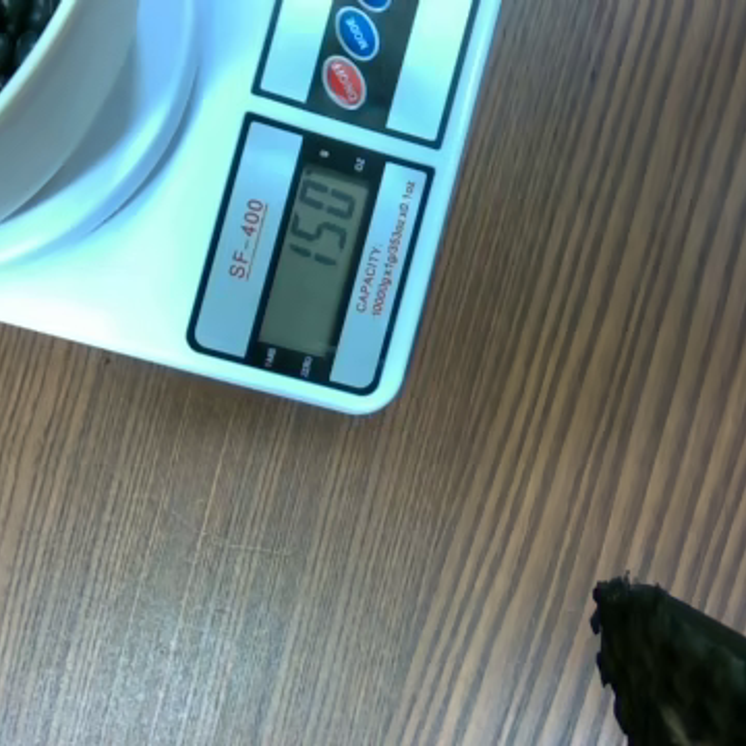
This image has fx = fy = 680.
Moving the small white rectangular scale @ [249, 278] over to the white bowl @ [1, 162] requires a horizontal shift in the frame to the left.
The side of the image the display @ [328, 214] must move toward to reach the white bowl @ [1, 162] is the left.
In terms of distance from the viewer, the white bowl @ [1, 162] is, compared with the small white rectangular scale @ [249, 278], closer.
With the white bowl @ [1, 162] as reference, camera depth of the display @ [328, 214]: farther.
